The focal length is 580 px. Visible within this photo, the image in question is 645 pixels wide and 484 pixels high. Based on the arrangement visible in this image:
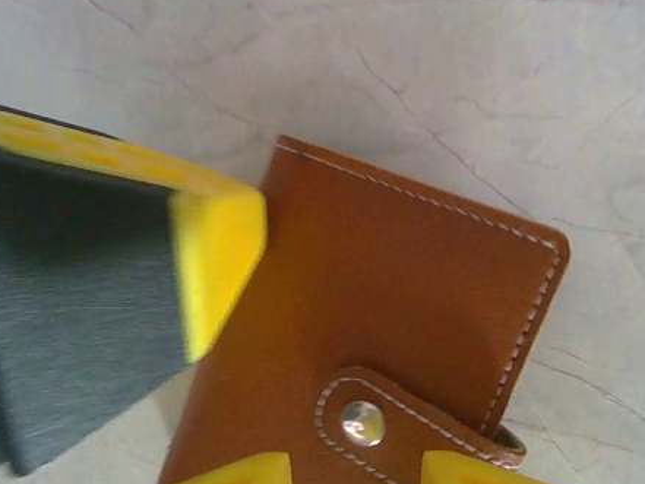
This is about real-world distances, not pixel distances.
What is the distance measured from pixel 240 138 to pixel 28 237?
0.081 meters

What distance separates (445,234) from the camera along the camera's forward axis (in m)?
0.121

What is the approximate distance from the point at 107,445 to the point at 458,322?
12.1 centimetres

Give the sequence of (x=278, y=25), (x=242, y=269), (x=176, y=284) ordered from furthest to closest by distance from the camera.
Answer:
(x=278, y=25) → (x=242, y=269) → (x=176, y=284)

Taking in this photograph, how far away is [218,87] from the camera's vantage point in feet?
0.536

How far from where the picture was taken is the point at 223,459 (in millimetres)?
137

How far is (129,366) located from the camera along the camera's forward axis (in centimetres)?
10.5

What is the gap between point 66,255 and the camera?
92 millimetres

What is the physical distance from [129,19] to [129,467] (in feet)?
0.442

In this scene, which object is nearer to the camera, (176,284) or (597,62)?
(176,284)

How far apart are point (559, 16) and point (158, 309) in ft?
0.357

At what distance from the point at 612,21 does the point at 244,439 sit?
0.418ft

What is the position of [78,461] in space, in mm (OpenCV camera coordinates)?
(-78, 70, 182)

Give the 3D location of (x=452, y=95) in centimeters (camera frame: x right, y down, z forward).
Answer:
(3.2, -3.6, 14.0)

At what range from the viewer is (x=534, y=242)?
114 millimetres

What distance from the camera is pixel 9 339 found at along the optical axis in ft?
0.300

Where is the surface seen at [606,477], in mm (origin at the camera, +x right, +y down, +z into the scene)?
(65, 54, 127)

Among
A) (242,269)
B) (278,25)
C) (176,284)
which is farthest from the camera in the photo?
(278,25)

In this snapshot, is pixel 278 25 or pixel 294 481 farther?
pixel 278 25

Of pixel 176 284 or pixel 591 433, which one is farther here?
pixel 591 433

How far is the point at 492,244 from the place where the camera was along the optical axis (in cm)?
11.7

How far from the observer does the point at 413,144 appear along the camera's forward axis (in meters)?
0.143
